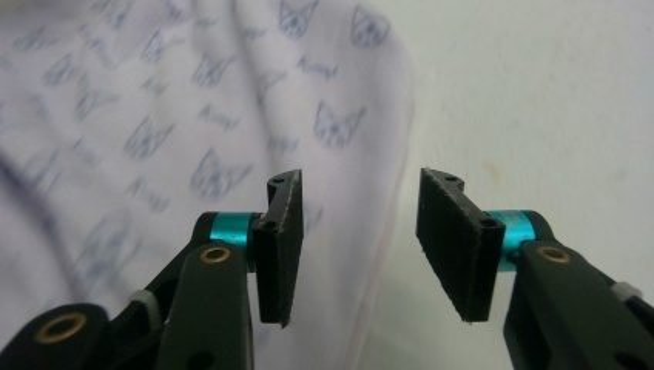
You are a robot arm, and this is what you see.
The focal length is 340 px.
1. camera to point (139, 253) distance pls
Maybe 15.3 cm.
2. Is it the case that point (307, 47) lies farther from the camera than point (182, 207)? (Y/N)
Y
3. Could you estimate how far point (201, 119) is from the camera?
Roughly 19.4 cm from the viewpoint.
4. please estimate depth for point (477, 273)
I'd estimate 6.8 cm.
